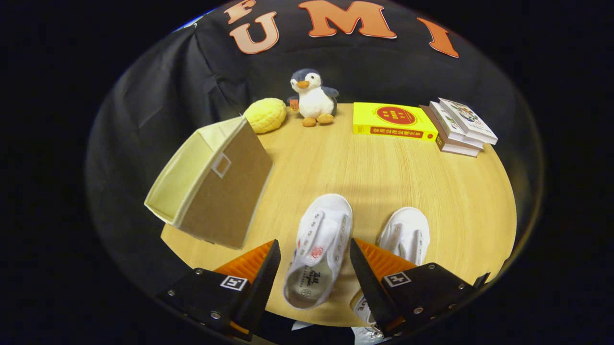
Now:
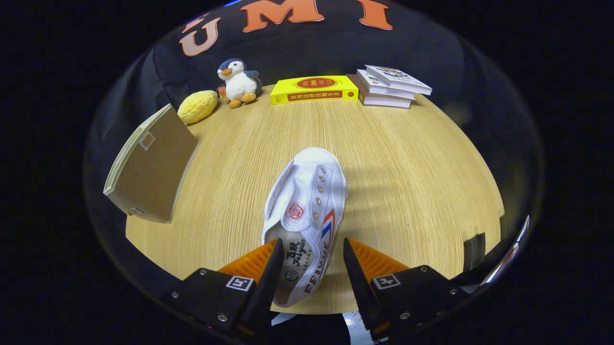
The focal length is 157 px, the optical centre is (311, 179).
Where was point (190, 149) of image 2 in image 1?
[266, 171]
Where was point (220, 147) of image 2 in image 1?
[302, 176]
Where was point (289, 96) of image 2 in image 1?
[372, 128]
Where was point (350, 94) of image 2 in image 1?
[429, 136]
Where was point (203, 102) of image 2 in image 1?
[273, 113]
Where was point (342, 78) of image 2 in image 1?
[419, 112]
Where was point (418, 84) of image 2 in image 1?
[488, 133]
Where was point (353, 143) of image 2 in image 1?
[433, 198]
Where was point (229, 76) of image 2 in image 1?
[304, 90]
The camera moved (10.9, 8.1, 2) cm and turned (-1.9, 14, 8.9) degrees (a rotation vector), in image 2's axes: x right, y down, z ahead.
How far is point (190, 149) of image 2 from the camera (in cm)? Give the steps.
Match in image 1: (266, 171)
Lens distortion: too large to triangulate
Estimated depth ≈ 30.9 cm
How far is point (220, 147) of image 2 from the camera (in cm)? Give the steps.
Match in image 1: (302, 176)
Lens distortion: too large to triangulate
Estimated depth ≈ 32.9 cm
